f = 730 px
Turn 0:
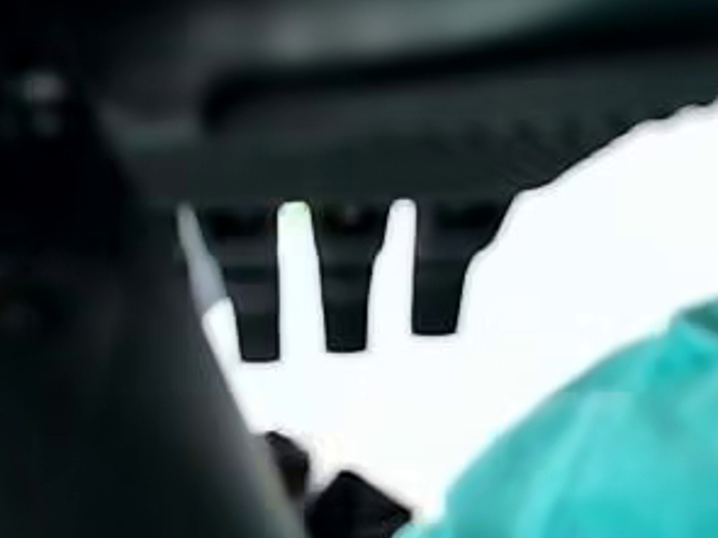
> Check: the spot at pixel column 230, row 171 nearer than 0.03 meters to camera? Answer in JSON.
{"value": false}
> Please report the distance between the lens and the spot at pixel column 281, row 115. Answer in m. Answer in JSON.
{"value_m": 0.058}
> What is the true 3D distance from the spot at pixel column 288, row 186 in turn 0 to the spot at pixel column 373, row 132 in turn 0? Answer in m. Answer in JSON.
{"value_m": 0.015}
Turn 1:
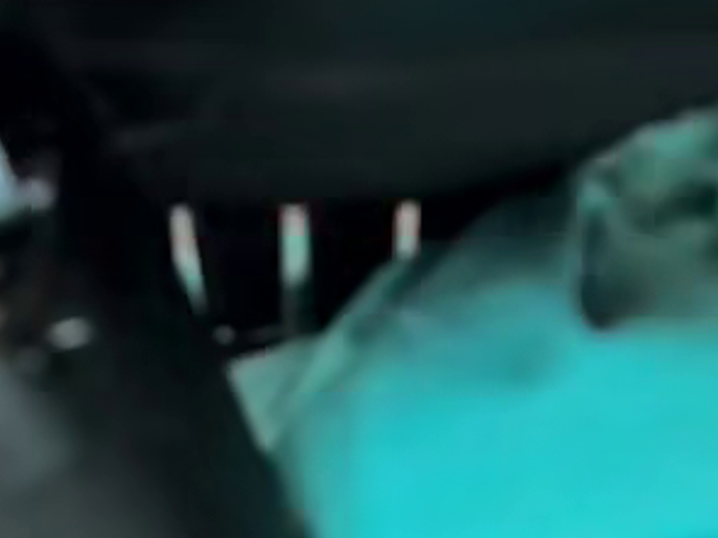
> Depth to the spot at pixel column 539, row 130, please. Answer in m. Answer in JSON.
{"value_m": 0.076}
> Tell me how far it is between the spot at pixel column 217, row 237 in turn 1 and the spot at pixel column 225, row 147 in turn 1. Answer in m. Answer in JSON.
{"value_m": 0.048}
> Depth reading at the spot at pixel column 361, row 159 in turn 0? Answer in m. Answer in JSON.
{"value_m": 0.069}
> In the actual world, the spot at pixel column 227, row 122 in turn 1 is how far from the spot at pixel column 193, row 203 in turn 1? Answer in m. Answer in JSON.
{"value_m": 0.019}
